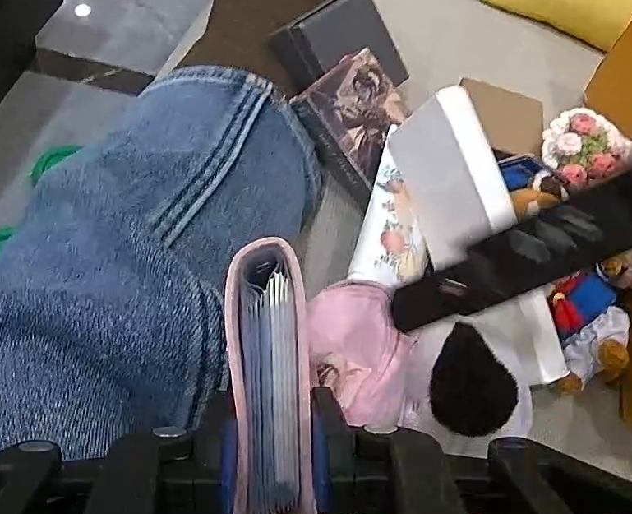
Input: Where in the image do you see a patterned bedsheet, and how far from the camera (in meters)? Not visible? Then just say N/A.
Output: N/A
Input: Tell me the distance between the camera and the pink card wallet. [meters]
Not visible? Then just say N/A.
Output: 0.138 m
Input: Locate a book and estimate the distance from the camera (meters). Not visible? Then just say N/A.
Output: column 357, row 113, 0.351 m
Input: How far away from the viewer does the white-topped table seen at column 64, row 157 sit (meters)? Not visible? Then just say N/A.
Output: N/A
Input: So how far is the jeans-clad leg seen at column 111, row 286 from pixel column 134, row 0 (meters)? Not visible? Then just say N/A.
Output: 1.020 m
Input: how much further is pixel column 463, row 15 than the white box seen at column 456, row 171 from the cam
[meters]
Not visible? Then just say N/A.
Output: 0.220 m
